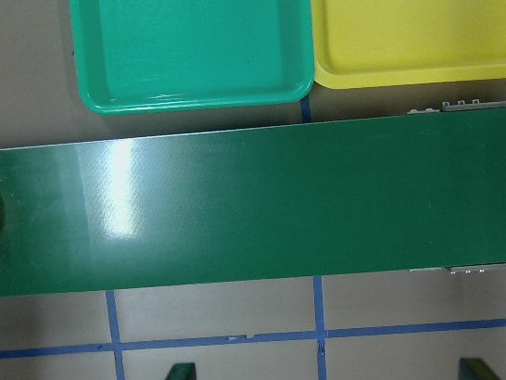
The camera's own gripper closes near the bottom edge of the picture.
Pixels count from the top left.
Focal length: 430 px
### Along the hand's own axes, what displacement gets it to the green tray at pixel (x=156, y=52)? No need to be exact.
left by 16 centimetres, up by 20 centimetres, forward by 33 centimetres

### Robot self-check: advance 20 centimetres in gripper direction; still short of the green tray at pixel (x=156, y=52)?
yes

